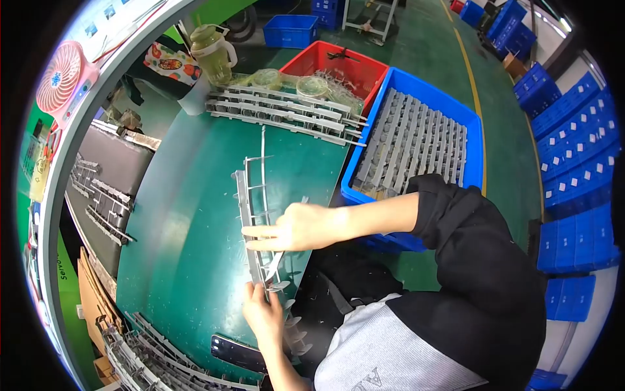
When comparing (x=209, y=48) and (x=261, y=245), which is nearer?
(x=261, y=245)

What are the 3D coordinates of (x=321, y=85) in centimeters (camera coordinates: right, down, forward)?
(-0.7, -32.5, 49.7)

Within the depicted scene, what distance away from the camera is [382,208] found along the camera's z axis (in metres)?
0.286

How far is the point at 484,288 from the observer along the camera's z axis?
5.92 inches

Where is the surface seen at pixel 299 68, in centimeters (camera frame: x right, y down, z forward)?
(-15.8, -88.1, 111.9)

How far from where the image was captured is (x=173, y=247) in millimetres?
408

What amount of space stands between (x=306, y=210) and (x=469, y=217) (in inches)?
9.25

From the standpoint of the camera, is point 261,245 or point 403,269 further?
point 403,269

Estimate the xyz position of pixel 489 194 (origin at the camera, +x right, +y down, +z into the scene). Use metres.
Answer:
(1.408, -0.046, 1.262)

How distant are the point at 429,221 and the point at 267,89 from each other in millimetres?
510

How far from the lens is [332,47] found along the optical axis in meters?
1.007

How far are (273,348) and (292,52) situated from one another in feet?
7.363

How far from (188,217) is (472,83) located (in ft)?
9.795

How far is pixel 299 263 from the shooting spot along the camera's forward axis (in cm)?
42.8

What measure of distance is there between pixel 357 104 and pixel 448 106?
410 millimetres

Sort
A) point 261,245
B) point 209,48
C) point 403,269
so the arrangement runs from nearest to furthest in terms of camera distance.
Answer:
point 261,245
point 209,48
point 403,269

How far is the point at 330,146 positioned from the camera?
498 millimetres

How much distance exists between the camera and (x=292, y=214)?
0.270m

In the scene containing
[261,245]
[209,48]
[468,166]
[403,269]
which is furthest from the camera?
[403,269]

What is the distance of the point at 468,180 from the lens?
537 millimetres

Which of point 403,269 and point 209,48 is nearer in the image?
point 209,48

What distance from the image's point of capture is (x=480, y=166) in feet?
1.631

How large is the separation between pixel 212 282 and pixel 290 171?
33.7cm
